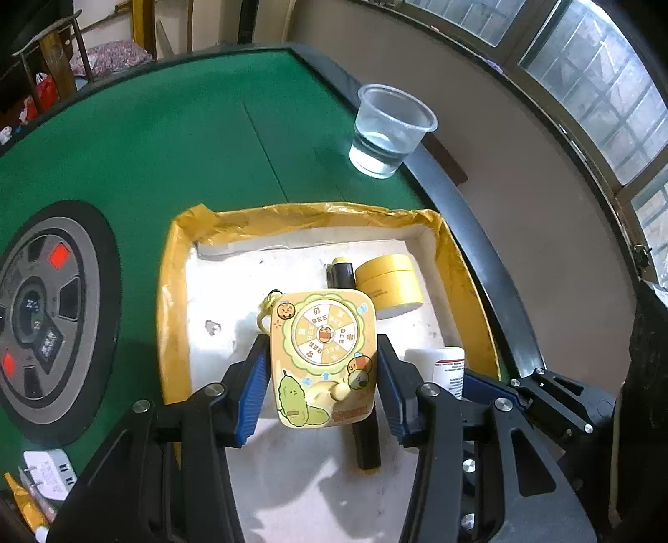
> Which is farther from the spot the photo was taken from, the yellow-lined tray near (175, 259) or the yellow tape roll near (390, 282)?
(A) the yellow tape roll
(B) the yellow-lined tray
(A) the yellow tape roll
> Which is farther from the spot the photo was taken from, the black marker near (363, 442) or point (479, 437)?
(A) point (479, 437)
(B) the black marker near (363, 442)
(B) the black marker near (363, 442)
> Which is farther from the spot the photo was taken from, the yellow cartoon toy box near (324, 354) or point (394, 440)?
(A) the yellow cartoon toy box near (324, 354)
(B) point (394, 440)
(B) point (394, 440)
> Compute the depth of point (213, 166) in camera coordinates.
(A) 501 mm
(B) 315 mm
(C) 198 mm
(C) 198 mm
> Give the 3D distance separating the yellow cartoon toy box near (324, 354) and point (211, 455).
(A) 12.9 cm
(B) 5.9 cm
(B) 5.9 cm
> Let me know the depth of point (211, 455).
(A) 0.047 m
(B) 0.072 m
(A) 0.047 m
